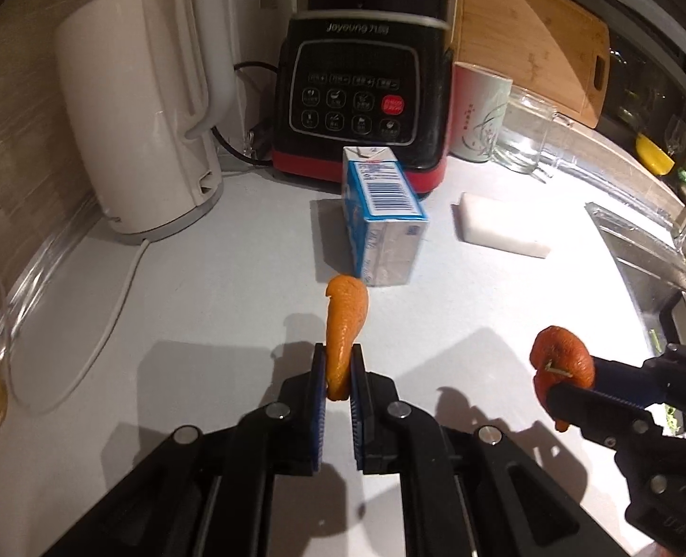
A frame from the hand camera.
* **depth of the point at (416,346):** 187mm
* **camera depth of the point at (491,179):** 343mm
* **farthest of the point at (521,72) and the point at (533,327):** the point at (521,72)
* **the point at (149,233) camera depth:** 239mm
* **the point at (486,144) or the point at (448,87) farther away:** the point at (486,144)
